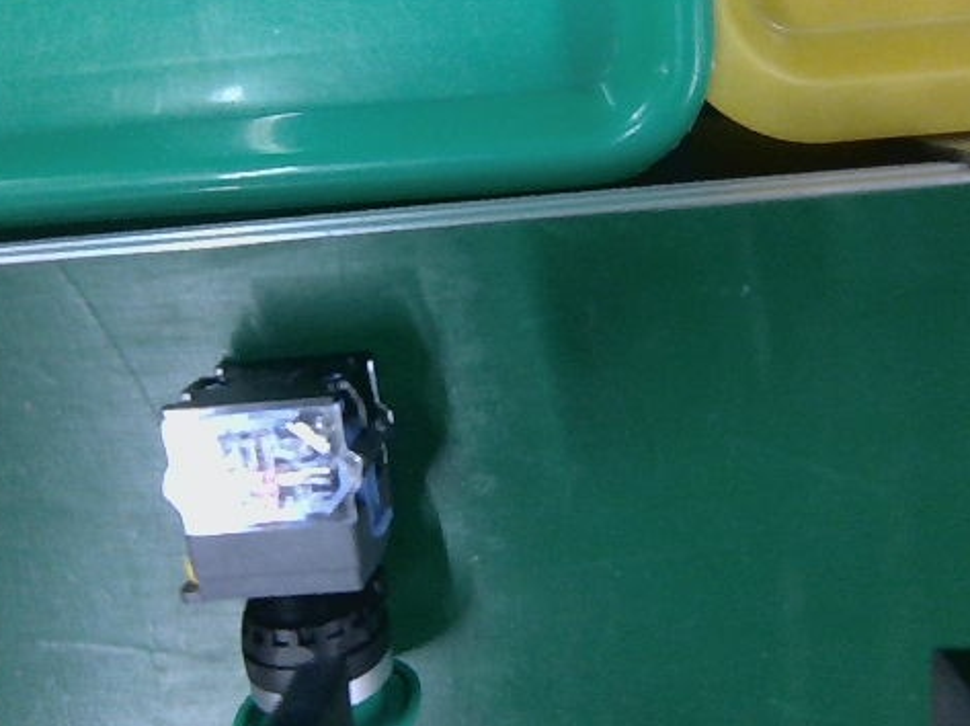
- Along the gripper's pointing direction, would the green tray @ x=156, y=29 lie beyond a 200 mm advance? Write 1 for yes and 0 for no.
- 0
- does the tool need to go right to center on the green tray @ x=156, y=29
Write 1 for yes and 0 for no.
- 0
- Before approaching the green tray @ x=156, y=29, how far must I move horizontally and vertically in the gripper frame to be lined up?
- left by 113 mm and up by 124 mm
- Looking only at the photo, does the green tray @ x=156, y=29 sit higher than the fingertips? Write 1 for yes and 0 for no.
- 1
